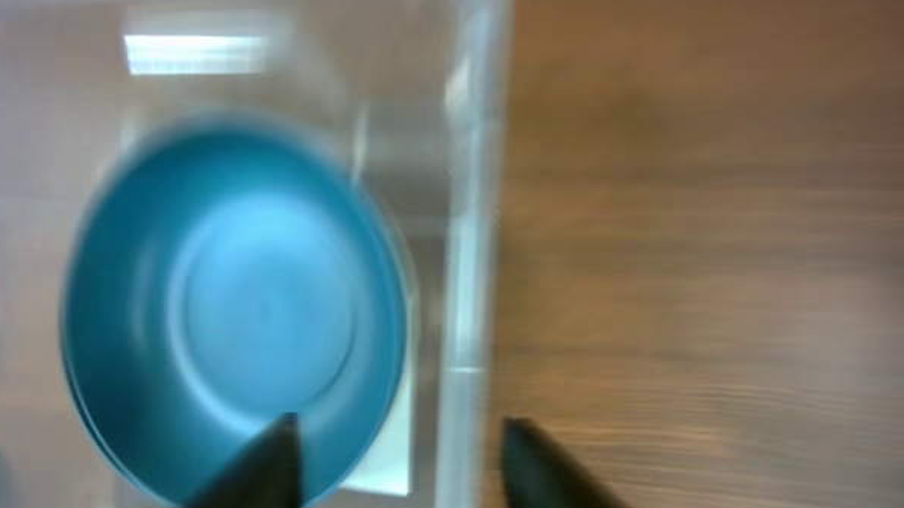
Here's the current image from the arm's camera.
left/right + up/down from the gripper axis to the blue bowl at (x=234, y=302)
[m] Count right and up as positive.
[-0.12, -0.08]

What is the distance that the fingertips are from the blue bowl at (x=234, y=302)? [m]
0.24

